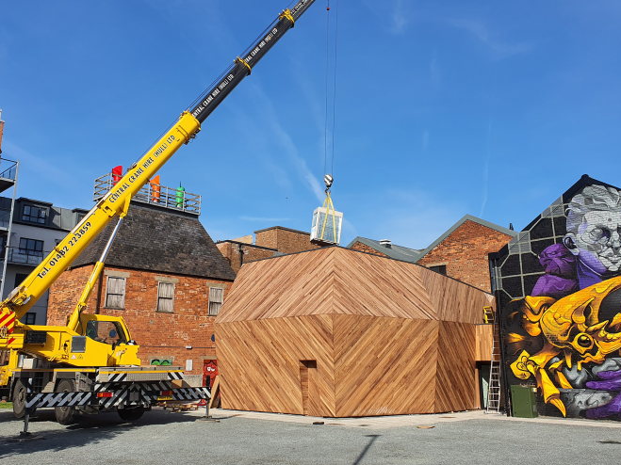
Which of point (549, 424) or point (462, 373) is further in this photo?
point (462, 373)

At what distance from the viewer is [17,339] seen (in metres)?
12.7

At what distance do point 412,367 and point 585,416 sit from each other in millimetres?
5111

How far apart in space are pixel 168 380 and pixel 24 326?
3.87m

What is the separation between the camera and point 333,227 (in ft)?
69.7

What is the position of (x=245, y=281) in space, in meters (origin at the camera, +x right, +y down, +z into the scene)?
(-2.40, 1.82, 19.34)

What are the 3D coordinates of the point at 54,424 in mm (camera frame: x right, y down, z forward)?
(-6472, 4862, 13228)

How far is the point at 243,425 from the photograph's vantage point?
43.3 ft

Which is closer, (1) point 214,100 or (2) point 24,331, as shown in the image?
(2) point 24,331

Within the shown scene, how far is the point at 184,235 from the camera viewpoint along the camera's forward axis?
27418mm

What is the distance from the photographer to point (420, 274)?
18170 millimetres

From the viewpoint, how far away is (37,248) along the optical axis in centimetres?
3605

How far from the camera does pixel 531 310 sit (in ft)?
55.7

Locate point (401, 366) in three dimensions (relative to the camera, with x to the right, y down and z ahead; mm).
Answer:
(2798, 4118, 16251)

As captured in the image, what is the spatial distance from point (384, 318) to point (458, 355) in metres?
3.95

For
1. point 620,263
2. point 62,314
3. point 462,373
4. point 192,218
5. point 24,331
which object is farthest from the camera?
point 192,218

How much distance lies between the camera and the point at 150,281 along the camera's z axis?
79.5ft

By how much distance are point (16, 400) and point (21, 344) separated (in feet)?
5.75

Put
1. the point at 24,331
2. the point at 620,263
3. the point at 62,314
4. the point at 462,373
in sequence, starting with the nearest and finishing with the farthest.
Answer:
the point at 24,331
the point at 620,263
the point at 462,373
the point at 62,314

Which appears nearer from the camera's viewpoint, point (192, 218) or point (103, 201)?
point (103, 201)

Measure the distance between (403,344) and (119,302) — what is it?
43.1 ft

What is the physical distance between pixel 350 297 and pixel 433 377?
12.6 feet

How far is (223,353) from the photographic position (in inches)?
722
